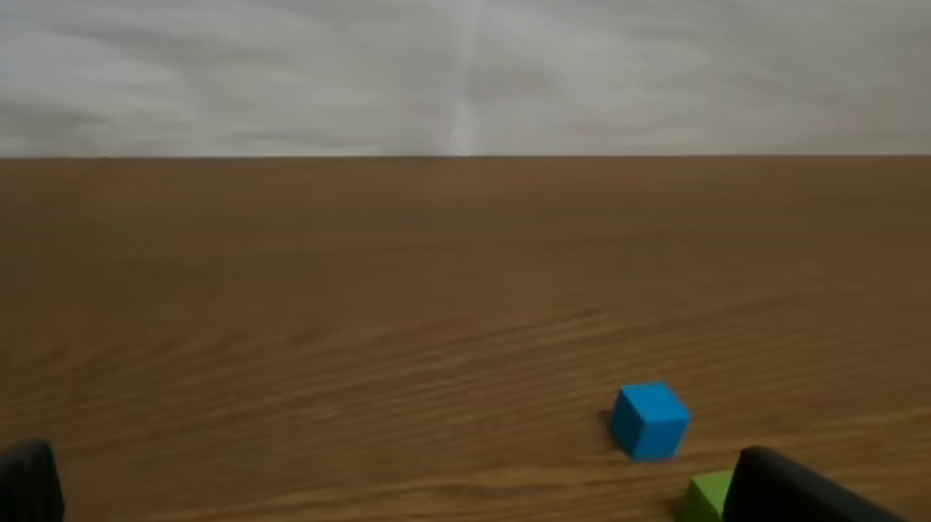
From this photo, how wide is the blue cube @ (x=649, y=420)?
0.038 metres

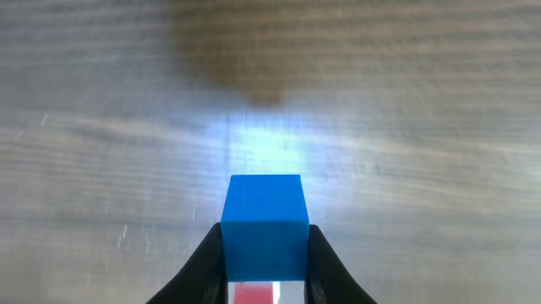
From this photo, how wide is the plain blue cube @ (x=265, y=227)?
0.026 metres

